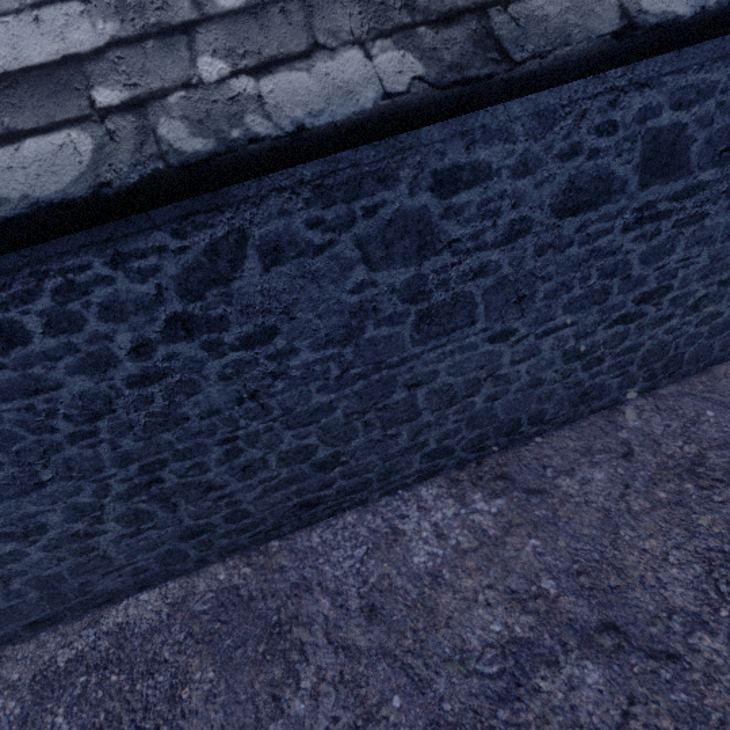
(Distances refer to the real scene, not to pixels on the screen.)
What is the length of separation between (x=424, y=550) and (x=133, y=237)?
2.81 meters

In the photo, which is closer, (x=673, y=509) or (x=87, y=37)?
(x=87, y=37)

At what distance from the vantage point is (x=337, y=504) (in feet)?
12.0

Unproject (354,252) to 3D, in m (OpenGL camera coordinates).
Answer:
(-0.05, 0.64, -2.49)

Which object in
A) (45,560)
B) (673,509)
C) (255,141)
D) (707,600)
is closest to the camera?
(255,141)

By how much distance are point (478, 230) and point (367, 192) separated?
2.41ft

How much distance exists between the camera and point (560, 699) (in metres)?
2.39

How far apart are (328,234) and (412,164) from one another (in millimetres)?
582

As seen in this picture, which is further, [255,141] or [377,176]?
[377,176]

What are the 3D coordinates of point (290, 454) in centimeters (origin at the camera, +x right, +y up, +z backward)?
(-54, -66, -322)

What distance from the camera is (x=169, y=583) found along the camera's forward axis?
12.0 ft

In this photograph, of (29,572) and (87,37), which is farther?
(29,572)

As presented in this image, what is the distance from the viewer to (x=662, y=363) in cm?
370

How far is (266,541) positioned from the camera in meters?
3.70

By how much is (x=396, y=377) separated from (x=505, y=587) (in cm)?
163

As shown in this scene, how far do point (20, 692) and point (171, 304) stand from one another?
3168 millimetres

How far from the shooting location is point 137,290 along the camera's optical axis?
2.33 metres

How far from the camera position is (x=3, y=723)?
3.15m

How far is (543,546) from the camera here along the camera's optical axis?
3.07 metres

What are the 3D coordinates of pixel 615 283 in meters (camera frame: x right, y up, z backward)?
(1.84, 0.59, -3.07)

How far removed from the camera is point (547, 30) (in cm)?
199

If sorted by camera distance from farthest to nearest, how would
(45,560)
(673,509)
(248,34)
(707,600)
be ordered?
(45,560)
(673,509)
(707,600)
(248,34)

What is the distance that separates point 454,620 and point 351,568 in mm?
858
